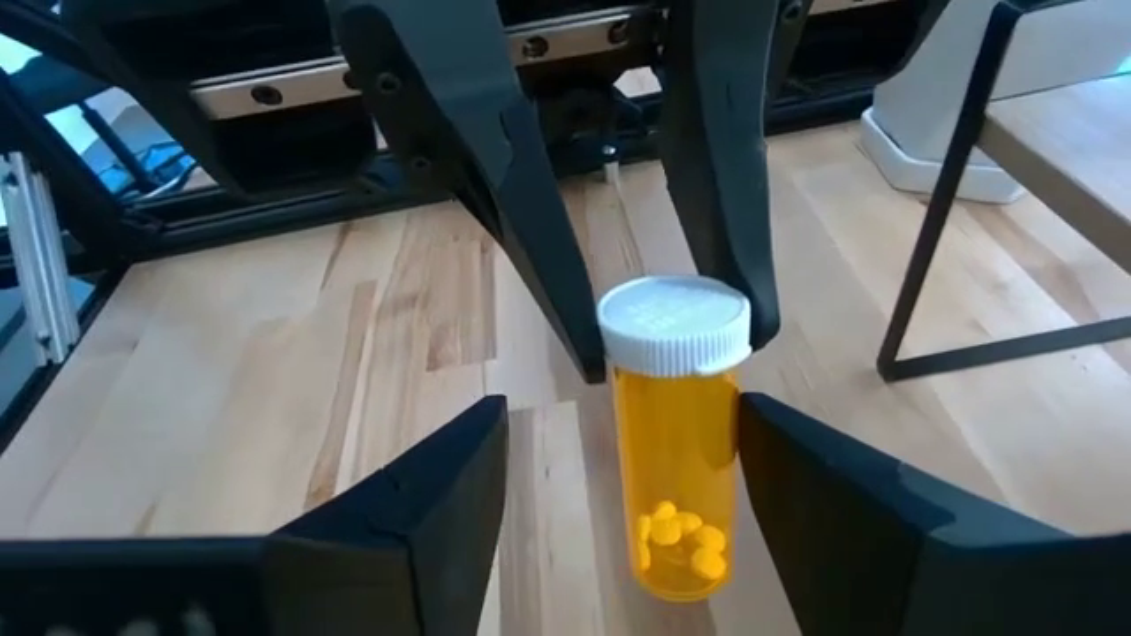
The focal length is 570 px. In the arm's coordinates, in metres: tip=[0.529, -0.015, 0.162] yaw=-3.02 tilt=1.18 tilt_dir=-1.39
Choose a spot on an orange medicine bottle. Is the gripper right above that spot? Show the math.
Orange medicine bottle: pixel (681, 463)
Spot straight below the gripper: (632, 415)
Error right in the picture ≈ 0.008 m
Error up in the picture ≈ -0.012 m
Picture right, in the arm's axes = (cos(yaw), sin(yaw)) = (cos(-3.02), sin(-3.02)) = (-0.993, -0.121)
Picture up, in the arm's axes = (-sin(yaw), cos(yaw)) = (0.121, -0.993)
Move = error right × picture right + error up × picture up = 0.008 × (-0.993, -0.121) + (-0.012) × (0.121, -0.993) = (-0.009, 0.011) m
Target = tip + move = (0.529, -0.015) + (-0.009, 0.011) = (0.520, -0.004) m
Distance to move = √((-0.009)² + 0.011²) = 0.014 m
Lined up (within 0.02 m)? 0.014 < 0.02, so yes
